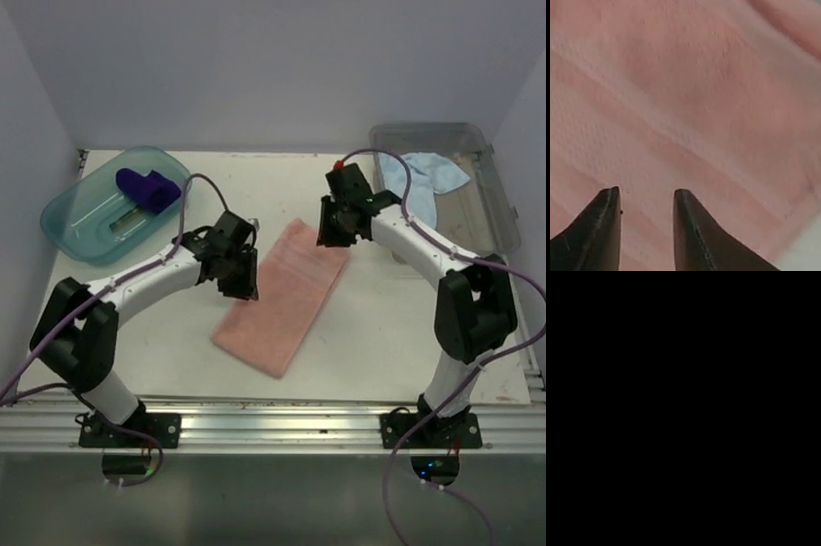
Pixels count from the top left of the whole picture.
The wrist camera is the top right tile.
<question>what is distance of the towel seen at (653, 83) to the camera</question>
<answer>24.1 centimeters</answer>
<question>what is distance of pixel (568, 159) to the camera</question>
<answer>26.4 centimeters</answer>
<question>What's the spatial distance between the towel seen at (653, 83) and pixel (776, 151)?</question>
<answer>6.8 centimeters</answer>
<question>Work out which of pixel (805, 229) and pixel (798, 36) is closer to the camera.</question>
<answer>pixel (798, 36)</answer>
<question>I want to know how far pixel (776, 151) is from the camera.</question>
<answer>24.3 centimeters</answer>
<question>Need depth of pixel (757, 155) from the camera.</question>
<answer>24.5 centimeters</answer>
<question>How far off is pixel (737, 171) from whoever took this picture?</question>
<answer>25.0 centimeters</answer>
